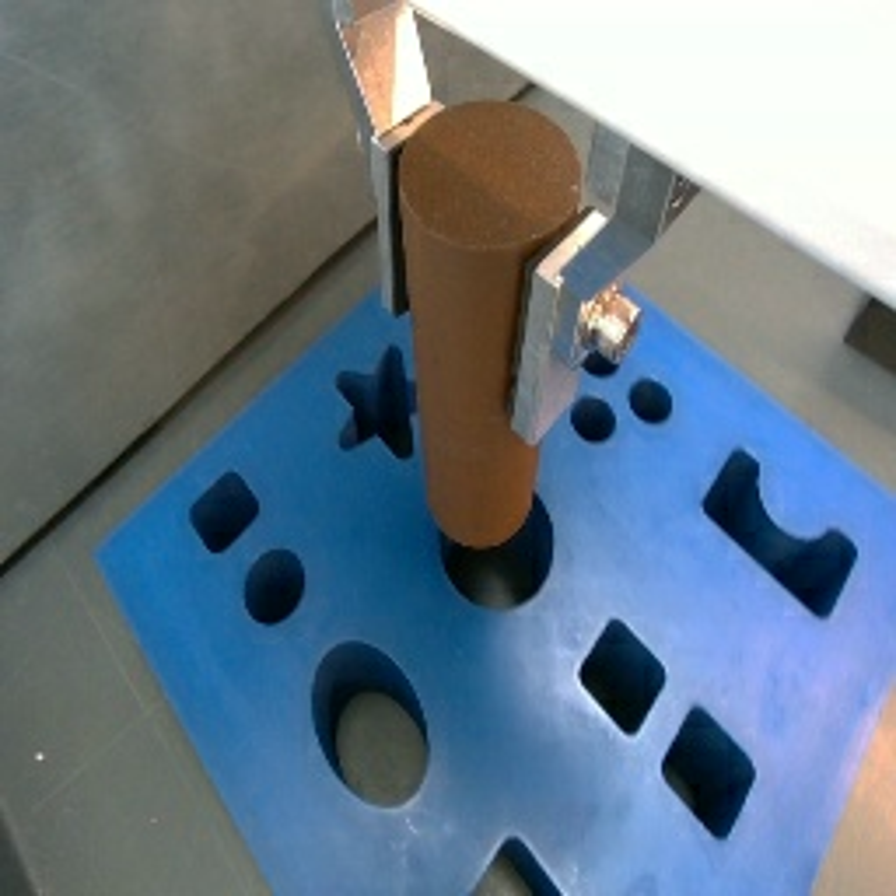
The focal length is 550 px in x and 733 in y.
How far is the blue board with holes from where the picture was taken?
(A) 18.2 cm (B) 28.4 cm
(A) 18.2 cm
